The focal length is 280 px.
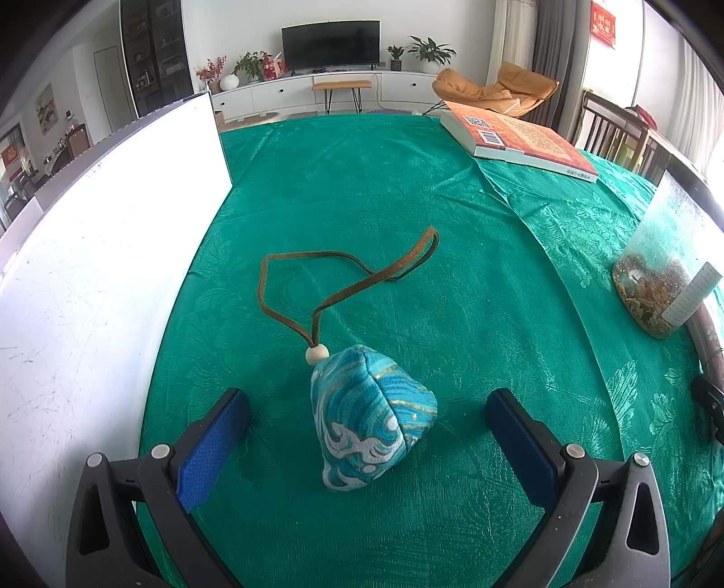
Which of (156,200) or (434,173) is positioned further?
(434,173)

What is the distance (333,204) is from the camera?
187mm

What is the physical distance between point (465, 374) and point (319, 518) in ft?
0.274

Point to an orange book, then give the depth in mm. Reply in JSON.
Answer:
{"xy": [520, 140], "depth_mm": 248}

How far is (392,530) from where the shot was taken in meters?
0.077

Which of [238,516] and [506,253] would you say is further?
[506,253]

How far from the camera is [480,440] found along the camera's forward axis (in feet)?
0.315

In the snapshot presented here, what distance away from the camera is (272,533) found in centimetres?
7.5

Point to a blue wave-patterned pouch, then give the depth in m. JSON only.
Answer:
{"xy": [370, 420], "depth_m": 0.073}

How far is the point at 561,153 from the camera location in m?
0.246

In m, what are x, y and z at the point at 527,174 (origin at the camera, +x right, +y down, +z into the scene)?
(0.172, -0.145, 0.234)

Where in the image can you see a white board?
(104,271)

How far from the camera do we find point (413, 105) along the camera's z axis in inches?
75.67

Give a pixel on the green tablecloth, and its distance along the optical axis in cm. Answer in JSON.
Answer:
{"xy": [362, 190], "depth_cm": 19.9}

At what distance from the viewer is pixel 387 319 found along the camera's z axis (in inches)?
5.13

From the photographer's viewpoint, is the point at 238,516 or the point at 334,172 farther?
the point at 334,172

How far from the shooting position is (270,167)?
0.233m

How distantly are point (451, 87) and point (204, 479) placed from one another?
204.6cm

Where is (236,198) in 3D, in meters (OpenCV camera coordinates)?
(-0.107, -0.093, 0.200)

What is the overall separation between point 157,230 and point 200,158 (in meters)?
0.076

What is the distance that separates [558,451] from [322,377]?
3.06 inches
